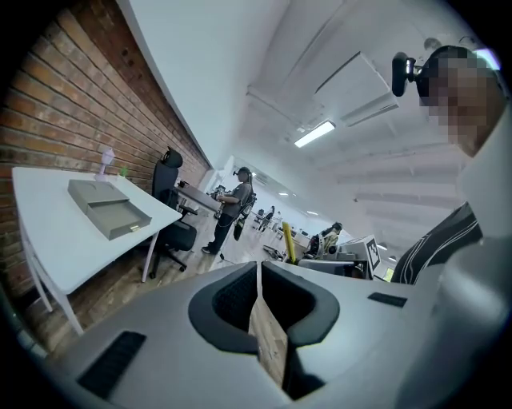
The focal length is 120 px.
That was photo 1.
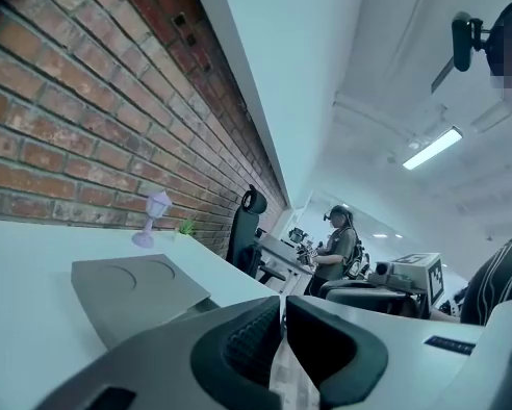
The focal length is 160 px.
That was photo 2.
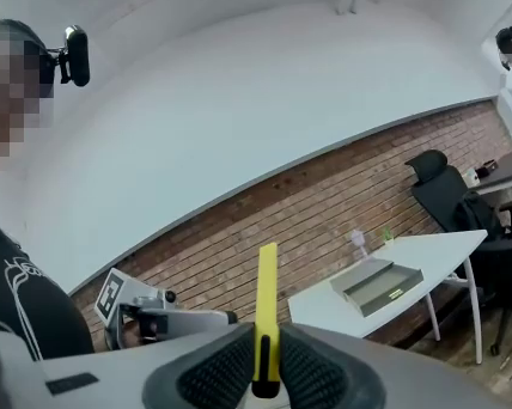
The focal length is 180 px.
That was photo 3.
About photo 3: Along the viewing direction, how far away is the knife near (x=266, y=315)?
Close to 10.2 cm.
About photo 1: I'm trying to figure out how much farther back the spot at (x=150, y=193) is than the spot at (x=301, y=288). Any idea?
My estimate is 106.3 cm.
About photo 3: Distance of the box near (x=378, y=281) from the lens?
The depth is 50.2 cm.
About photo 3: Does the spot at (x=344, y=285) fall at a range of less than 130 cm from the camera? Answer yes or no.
Yes.
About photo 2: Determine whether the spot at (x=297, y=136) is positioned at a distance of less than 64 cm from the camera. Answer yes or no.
No.
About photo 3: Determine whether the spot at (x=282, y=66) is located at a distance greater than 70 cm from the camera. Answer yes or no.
Yes.
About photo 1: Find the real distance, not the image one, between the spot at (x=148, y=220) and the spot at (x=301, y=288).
About 61.8 cm apart.
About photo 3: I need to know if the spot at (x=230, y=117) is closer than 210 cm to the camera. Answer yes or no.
Yes.
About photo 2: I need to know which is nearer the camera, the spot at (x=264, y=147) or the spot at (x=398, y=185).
The spot at (x=264, y=147), it seems.
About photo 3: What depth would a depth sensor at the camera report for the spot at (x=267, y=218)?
It's roughly 104.2 cm from the lens.
